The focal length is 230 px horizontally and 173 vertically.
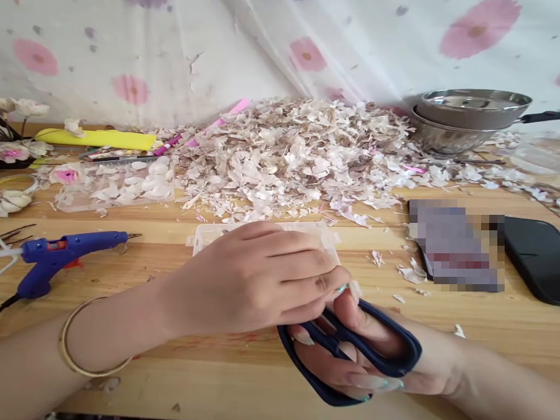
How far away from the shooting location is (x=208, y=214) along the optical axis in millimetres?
356

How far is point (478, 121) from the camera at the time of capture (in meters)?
0.443

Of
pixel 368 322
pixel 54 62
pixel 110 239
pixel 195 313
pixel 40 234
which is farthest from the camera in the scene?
pixel 54 62

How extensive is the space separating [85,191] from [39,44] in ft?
1.201

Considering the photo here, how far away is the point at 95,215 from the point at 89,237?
124 millimetres

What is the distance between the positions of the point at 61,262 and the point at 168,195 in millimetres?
184

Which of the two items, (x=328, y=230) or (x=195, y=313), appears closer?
(x=195, y=313)

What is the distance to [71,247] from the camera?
0.225 m

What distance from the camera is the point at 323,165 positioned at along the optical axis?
0.405 metres

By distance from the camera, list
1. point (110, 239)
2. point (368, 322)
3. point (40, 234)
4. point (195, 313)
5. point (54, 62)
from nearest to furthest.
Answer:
point (195, 313) < point (368, 322) < point (110, 239) < point (40, 234) < point (54, 62)

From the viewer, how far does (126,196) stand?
35.3 centimetres

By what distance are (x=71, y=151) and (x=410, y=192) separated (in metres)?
0.697

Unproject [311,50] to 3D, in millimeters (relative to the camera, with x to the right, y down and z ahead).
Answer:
(50, -347, 367)

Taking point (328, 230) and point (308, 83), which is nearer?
point (328, 230)

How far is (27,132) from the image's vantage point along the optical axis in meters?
0.434

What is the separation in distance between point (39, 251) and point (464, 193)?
61.1 centimetres

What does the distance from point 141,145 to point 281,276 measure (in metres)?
0.492

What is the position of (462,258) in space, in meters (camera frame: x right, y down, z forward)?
(0.237, 0.083, 0.364)

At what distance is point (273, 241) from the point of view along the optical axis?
0.468 ft

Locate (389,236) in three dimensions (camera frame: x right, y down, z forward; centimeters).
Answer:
(15.1, 4.8, 36.7)

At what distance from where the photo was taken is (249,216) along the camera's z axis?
1.150 ft

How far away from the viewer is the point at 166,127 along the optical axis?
500 millimetres

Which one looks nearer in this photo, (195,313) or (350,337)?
(195,313)
